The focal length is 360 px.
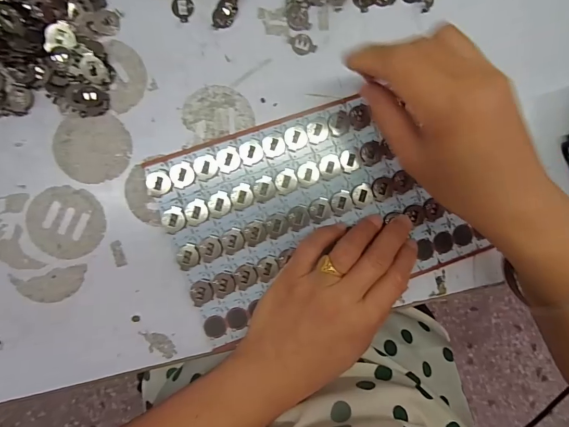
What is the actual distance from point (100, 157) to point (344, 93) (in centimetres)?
19.2

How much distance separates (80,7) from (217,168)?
14.6 centimetres

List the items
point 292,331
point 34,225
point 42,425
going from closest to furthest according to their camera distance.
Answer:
point 292,331
point 34,225
point 42,425

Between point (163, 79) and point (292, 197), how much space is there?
0.132m

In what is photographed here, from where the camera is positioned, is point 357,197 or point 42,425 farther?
point 42,425

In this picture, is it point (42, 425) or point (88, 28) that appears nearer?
point (88, 28)

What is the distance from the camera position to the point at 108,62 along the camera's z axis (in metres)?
0.274

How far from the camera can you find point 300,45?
0.283 m

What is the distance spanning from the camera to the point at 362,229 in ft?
0.888

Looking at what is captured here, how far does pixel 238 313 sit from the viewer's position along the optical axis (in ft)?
0.959

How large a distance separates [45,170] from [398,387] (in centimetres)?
32.1

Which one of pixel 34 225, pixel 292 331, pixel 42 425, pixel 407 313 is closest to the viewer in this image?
pixel 292 331

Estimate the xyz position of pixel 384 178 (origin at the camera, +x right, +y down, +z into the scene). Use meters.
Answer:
(0.082, -0.029, 0.289)

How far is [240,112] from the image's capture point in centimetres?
28.3

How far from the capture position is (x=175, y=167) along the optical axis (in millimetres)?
279

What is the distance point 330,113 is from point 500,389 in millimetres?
1219

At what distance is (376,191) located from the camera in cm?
29.0

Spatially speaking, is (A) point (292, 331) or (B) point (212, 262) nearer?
(A) point (292, 331)

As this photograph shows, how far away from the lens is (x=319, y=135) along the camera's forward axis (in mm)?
282

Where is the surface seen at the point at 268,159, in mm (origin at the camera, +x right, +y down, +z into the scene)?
(-12, -43, 286)

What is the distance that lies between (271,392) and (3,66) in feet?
0.964

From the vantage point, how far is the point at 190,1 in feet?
0.908

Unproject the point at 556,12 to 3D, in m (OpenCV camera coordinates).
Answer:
(0.229, -0.169, 0.287)
